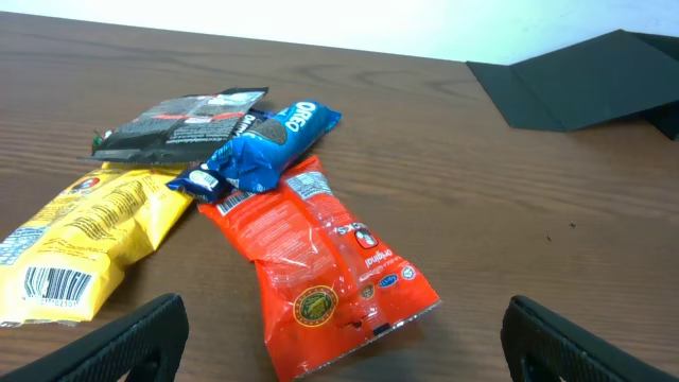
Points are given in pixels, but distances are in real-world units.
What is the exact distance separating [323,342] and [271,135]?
154 millimetres

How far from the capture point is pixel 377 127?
0.41 meters

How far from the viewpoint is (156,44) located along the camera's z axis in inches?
20.03

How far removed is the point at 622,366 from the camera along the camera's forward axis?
5.9cm

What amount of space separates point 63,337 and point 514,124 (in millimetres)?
503

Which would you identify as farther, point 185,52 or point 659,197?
point 185,52

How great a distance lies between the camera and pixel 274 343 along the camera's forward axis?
203 mm

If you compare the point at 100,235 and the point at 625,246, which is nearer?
the point at 100,235

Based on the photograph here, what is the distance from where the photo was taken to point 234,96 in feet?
1.19

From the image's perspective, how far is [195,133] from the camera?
289 mm

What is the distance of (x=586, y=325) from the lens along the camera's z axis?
25.7cm

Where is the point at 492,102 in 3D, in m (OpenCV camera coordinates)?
(0.218, -0.129, 0.498)

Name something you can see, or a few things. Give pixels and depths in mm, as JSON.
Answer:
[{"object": "red packet", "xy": [319, 260], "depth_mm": 223}]

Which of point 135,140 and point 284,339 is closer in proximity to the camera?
point 284,339

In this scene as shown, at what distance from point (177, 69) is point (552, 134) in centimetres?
50.7

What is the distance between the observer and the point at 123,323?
7.4cm

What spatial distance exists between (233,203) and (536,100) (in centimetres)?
47.8

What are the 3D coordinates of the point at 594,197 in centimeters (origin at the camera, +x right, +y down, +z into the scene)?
(27.2, 0.7, 36.7)
